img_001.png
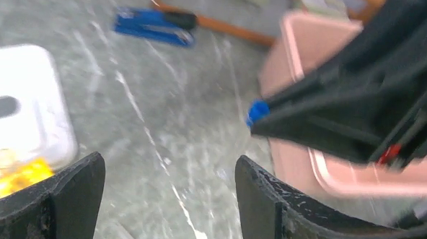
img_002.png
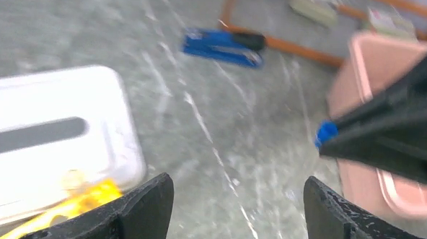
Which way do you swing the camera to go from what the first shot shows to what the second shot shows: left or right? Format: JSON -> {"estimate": "left"}
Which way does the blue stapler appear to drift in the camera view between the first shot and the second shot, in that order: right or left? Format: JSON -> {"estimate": "right"}
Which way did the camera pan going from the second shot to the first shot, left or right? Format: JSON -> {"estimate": "right"}
